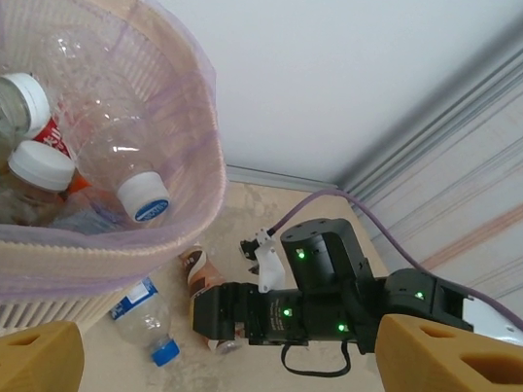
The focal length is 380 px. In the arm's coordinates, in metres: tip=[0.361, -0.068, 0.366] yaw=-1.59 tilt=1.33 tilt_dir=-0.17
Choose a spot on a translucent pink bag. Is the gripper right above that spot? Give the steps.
Translucent pink bag: pixel (192, 110)
Going straight down, the gripper lands: below the image
Gap right in the image: about 0.006 m
Gap up in the image: about 0.195 m
Image right, in the arm's axes = (cos(yaw), sin(yaw)) = (cos(-1.59), sin(-1.59)) = (-0.019, -1.000)
Image up, in the arm's axes = (-sin(yaw), cos(yaw)) = (1.000, -0.019)
Move = gap right * image right + gap up * image up = 0.006 * (-0.019, -1.000) + 0.195 * (1.000, -0.019) = (0.195, -0.010) m
New position = tip + move = (0.361, -0.068) + (0.195, -0.010) = (0.556, -0.078) m
Length of the move = sqrt(0.195^2 + (-0.010)^2) = 0.195 m
Lined up (within 0.02 m)? 0.195 >= 0.02, so no
